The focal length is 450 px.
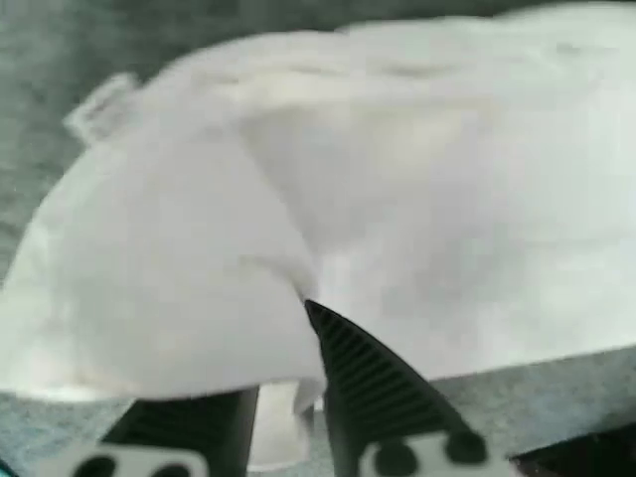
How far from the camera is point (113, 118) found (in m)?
0.125

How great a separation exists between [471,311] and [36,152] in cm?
15.1

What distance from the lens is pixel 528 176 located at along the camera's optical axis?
0.135 metres

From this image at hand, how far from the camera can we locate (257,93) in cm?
12.7

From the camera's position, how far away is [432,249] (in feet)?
0.499

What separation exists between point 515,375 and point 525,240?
8.1cm

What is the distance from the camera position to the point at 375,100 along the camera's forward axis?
0.131 m

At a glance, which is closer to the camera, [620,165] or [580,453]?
[620,165]

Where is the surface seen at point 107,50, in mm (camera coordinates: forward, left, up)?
(103, 48, 43)

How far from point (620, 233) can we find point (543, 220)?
0.030m

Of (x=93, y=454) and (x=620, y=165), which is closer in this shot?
(x=93, y=454)

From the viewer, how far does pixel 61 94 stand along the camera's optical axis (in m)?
0.109

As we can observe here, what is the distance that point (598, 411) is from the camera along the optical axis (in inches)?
9.02

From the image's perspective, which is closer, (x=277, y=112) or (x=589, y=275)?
(x=277, y=112)

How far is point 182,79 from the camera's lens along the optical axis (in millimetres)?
117

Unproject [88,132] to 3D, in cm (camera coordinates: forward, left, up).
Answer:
(12.2, 6.2, 2.9)

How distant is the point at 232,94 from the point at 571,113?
0.307 ft

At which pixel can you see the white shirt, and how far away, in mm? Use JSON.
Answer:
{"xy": [397, 199], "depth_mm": 151}
